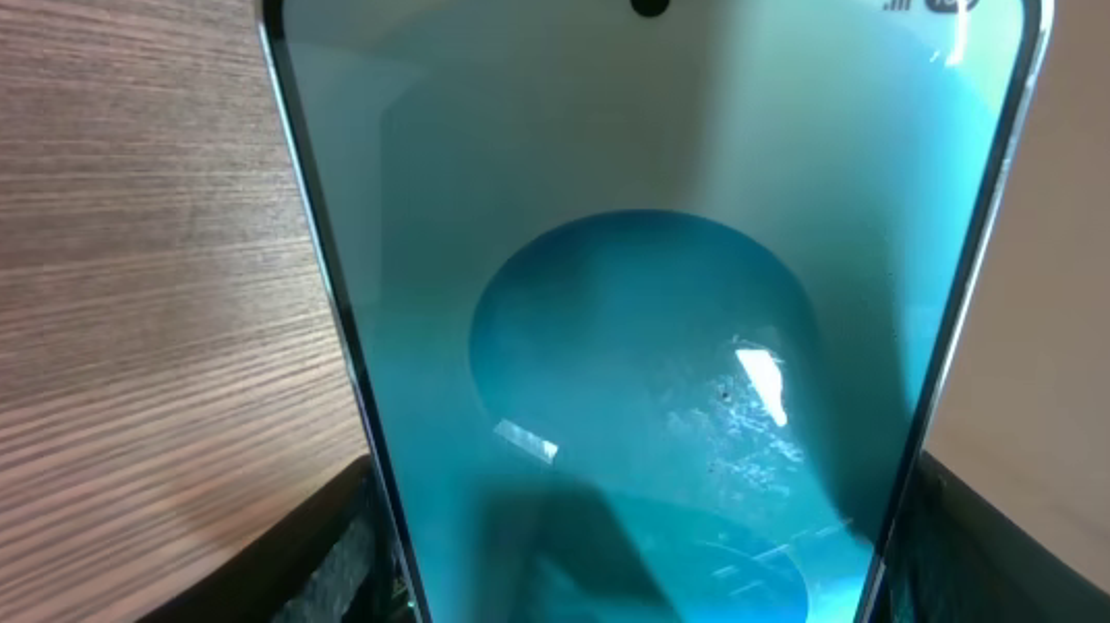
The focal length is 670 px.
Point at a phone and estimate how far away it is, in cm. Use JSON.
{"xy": [651, 133], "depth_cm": 7.1}
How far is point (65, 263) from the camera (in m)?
0.162
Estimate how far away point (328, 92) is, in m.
0.069
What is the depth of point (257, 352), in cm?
23.2
